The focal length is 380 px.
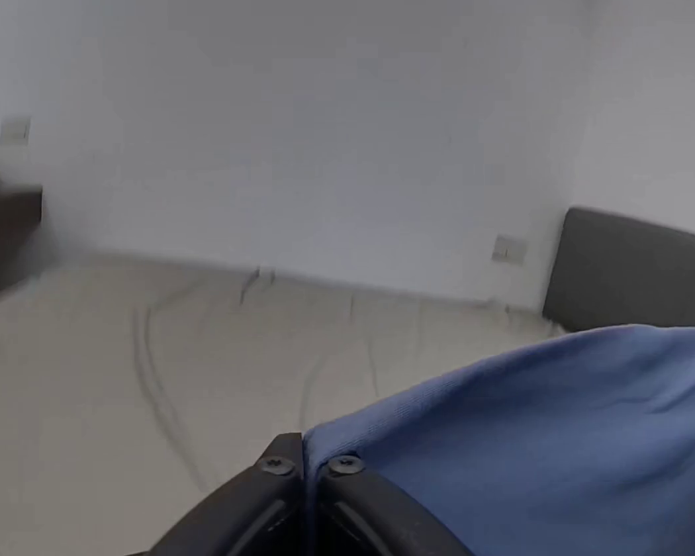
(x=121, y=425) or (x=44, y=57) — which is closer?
(x=121, y=425)

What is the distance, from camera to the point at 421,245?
4.876 feet

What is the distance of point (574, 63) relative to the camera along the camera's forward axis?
1352 millimetres

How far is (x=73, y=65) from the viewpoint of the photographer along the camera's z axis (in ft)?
3.49

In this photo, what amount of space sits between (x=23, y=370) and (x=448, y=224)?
4.765ft

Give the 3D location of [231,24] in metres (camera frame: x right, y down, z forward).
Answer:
(-0.410, -0.939, 1.137)

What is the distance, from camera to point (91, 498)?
1.163ft

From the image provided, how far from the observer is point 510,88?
135.3 cm

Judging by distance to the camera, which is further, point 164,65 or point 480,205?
point 480,205

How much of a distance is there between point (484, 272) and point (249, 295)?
3.244 feet

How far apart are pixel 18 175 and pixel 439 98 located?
178.1cm

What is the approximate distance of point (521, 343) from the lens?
3.956 feet

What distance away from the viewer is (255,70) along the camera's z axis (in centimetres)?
120.5

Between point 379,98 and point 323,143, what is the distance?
0.28 m

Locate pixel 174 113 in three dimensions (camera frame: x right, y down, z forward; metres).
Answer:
(-0.629, -0.610, 1.203)

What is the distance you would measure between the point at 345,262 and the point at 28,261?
1392 mm

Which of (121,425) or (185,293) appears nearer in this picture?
(121,425)

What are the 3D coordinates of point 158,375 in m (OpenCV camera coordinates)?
(-0.366, 0.194, 0.659)

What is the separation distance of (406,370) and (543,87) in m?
1.35

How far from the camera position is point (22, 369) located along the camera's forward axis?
1.734 feet

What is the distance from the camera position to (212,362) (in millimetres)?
753
